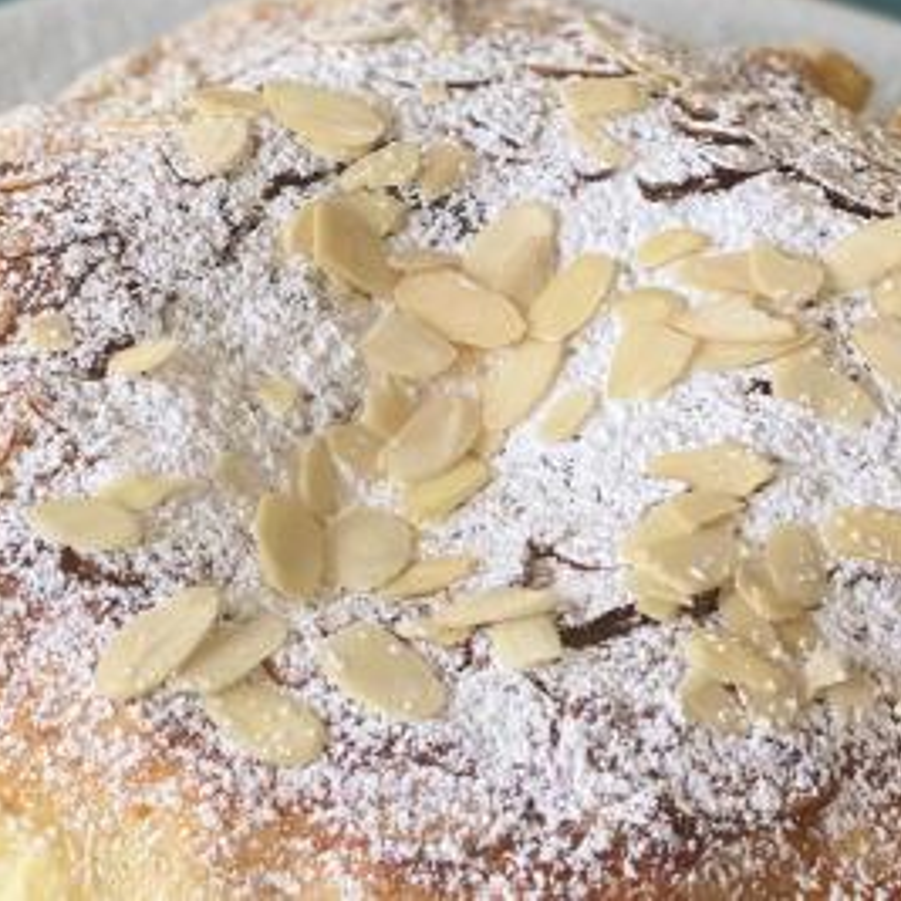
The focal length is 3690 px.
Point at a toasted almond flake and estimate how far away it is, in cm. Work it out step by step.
Location: (156, 642)
Edge pixels: (99, 693), (217, 588)
Size in the image = sqrt((217 - 99)^2 + (693 - 588)^2) = 158 px
Actual size ≈ 2.0 cm
Distance = focal length * actual size / size in the image = 3690 * 2.0 / 158 = 46.7 cm
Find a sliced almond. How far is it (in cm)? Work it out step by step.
Location: (717, 467)
Edge pixels: (649, 463), (774, 470)
Size in the image = sqrt((774 - 649)^2 + (470 - 463)^2) = 125 px
Actual size ≈ 1.6 cm
Distance = focal length * actual size / size in the image = 3690 * 1.6 / 125 = 47.2 cm
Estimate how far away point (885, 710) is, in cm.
46.2
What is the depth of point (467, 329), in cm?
50.2
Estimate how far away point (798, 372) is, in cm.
48.9
